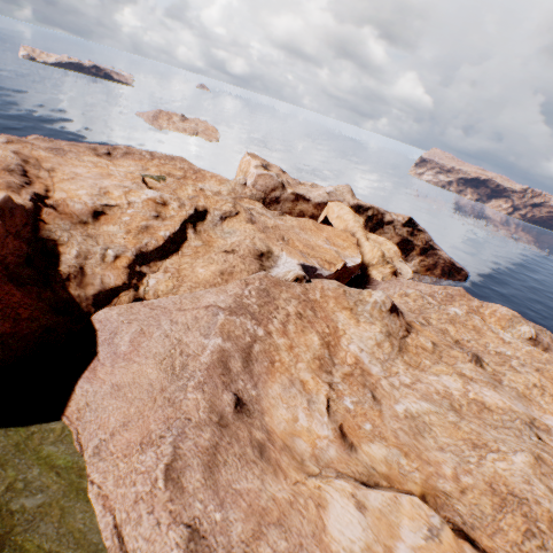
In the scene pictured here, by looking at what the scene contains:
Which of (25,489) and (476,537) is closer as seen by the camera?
(25,489)

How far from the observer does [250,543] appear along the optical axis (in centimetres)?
1330

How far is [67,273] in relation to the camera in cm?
2531

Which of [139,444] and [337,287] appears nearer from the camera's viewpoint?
[139,444]

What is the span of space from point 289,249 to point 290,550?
2807cm

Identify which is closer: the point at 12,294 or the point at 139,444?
the point at 139,444

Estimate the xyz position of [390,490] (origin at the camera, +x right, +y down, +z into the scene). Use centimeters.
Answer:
(548, 1036, 1805)

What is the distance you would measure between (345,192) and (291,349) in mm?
56058

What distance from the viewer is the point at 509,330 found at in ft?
160

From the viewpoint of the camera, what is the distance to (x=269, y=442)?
18206mm

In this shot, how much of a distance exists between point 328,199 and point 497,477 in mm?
56206

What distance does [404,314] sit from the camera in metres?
36.9

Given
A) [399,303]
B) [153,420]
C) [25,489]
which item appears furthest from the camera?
[399,303]

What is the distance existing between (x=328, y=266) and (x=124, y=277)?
2371 centimetres

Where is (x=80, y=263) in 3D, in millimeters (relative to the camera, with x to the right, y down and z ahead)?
(-15035, -1020, 27357)

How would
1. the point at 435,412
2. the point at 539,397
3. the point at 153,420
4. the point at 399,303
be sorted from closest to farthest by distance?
the point at 153,420 → the point at 435,412 → the point at 539,397 → the point at 399,303

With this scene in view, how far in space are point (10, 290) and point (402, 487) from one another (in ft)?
75.8

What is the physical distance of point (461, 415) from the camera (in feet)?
80.9

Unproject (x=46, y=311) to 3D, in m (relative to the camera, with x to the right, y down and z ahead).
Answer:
(-14.06, 2.13, 21.63)

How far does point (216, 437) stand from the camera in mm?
16856

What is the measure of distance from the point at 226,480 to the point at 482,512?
13.0m

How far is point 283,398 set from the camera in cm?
2120

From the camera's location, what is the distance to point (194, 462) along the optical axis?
15.3m
